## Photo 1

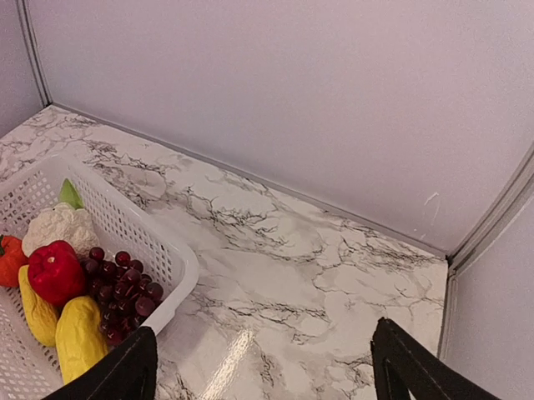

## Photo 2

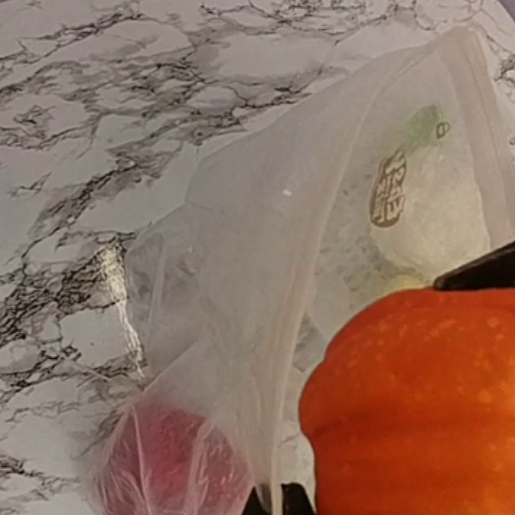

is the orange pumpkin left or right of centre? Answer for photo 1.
left

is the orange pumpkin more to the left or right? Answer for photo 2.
right

